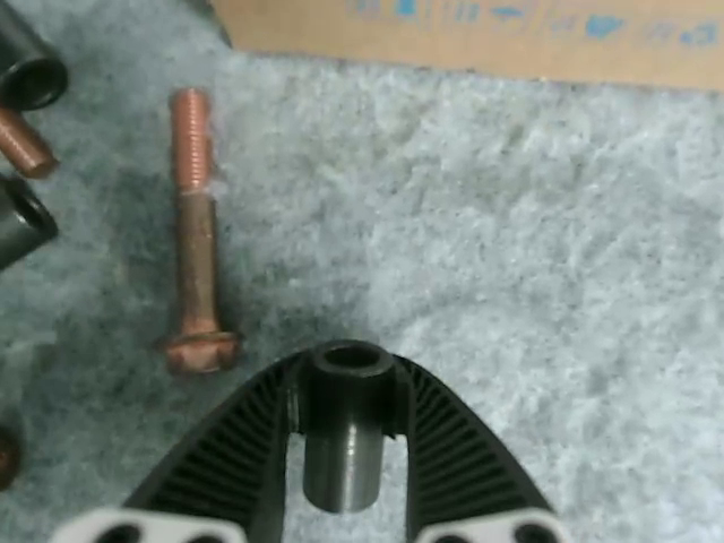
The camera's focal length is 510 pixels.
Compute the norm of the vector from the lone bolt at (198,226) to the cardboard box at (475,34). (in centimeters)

approx 8.3 cm

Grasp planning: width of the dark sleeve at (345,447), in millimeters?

About 20 mm.

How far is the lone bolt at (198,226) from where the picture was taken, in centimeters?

Approximately 12.9 cm.

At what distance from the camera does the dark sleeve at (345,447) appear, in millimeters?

About 105 mm from the camera.

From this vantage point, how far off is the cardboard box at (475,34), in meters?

It's about 0.122 m away.

